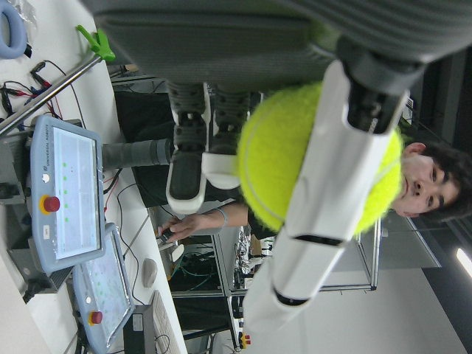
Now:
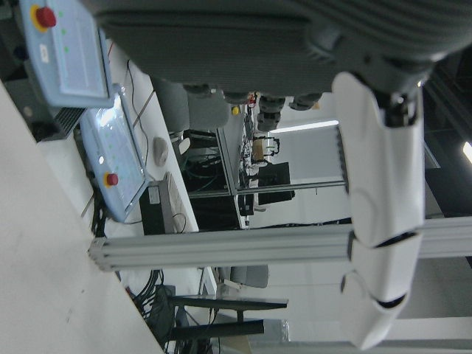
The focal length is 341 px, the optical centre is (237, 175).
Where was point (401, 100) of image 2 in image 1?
on the gripper
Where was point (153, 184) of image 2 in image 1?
[138, 311]
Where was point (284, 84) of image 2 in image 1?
on the gripper
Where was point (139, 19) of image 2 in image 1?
on the gripper
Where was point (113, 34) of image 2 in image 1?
on the gripper
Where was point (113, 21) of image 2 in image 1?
on the gripper
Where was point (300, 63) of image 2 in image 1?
on the gripper
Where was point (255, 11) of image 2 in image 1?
on the gripper
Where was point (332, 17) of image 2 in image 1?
on the gripper
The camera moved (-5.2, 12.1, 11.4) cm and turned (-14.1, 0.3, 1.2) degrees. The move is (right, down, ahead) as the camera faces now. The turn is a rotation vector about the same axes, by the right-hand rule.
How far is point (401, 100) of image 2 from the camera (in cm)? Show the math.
Match in image 1: it moves with the camera, so can't triangulate
Depth by eye ≈ 9.1 cm
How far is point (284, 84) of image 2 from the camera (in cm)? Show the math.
Match in image 1: it moves with the camera, so can't triangulate
Depth by eye ≈ 9.4 cm
